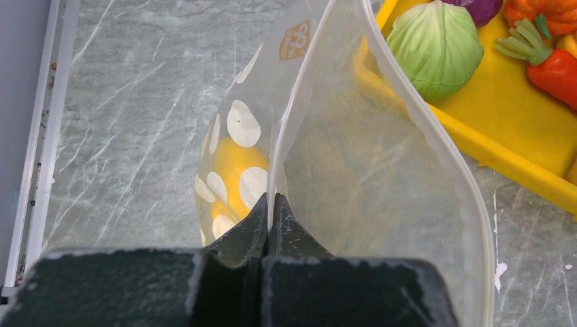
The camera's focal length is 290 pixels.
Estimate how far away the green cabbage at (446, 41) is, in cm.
26.3
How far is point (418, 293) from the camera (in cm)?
3.1
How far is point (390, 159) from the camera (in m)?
0.341
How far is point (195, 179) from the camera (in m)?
0.325
